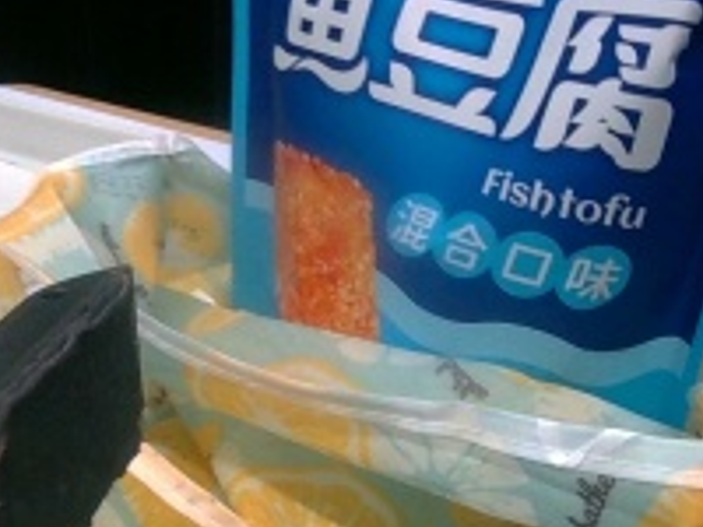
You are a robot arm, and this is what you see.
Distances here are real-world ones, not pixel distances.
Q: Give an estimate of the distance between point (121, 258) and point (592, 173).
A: About 13.3 cm
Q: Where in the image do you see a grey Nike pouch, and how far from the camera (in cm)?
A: There isn't a grey Nike pouch in this view.
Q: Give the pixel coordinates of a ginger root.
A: No ginger root in view, so I can't say.
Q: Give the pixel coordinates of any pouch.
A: (514, 103)
